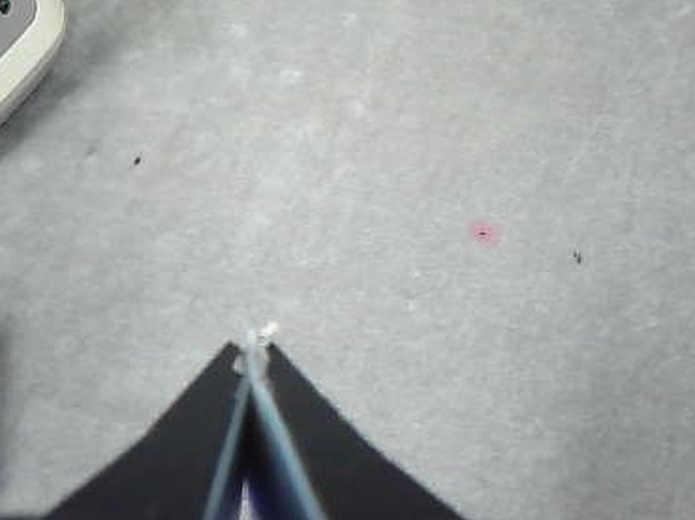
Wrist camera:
Of the surface at (641, 515) and the surface at (494, 113), the one sitting further away is the surface at (494, 113).
The surface at (613, 168) appears at a camera distance of 36.5 cm.
Along the camera's viewing axis, the surface at (367, 21) is 41.9 cm out.
The z-distance from the camera to the surface at (29, 286) is 35.1 cm.
Of the surface at (258, 346) and the surface at (618, 111), nearest the camera position is the surface at (258, 346).
